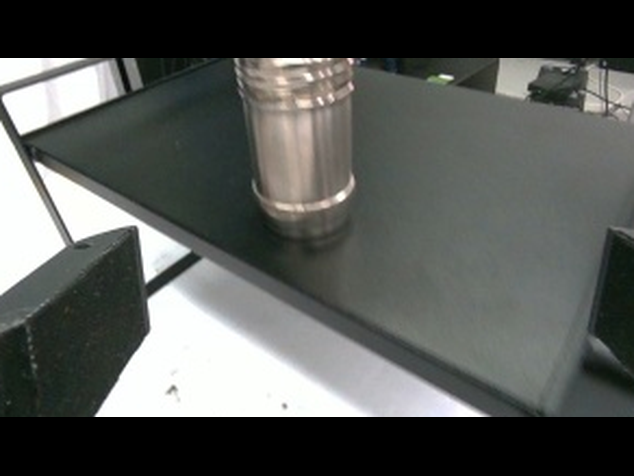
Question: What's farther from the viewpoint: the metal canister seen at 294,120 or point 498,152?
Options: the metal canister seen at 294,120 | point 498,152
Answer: point 498,152

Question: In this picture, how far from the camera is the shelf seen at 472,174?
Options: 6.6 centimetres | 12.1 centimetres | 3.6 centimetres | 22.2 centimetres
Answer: 22.2 centimetres

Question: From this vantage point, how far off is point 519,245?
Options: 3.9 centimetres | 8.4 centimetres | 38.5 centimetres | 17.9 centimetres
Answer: 17.9 centimetres

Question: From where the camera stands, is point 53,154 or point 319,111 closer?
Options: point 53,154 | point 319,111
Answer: point 319,111

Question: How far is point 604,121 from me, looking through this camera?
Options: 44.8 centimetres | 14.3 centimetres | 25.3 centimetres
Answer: 25.3 centimetres

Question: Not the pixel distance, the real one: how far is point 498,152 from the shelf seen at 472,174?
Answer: 2.7 centimetres

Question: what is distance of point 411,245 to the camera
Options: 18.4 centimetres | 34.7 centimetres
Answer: 18.4 centimetres

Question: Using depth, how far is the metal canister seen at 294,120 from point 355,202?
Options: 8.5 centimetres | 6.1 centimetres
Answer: 6.1 centimetres

